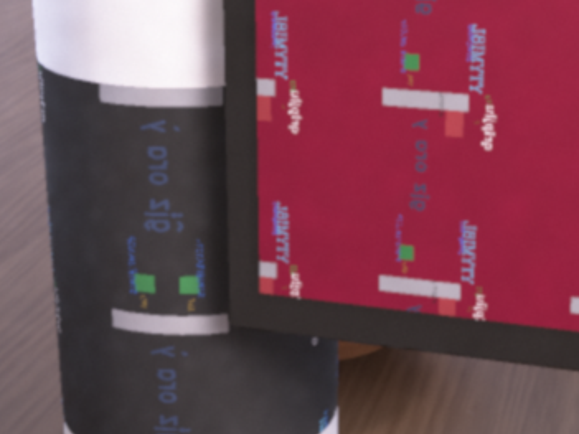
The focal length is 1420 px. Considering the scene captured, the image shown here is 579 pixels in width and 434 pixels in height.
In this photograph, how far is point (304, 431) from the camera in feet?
1.400

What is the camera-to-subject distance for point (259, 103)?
0.367m

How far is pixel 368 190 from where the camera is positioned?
1.199 ft

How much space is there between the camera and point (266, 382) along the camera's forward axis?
0.411 m

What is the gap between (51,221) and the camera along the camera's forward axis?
1.373ft

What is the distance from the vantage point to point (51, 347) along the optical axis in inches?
23.29
